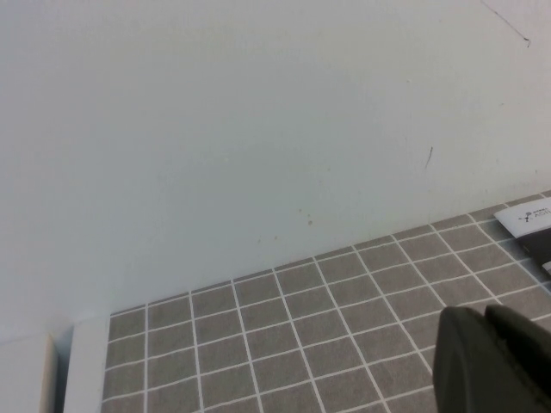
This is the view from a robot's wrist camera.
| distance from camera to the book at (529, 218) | 64.4 centimeters |
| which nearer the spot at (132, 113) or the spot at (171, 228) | the spot at (132, 113) |
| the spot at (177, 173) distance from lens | 54.2 centimeters |
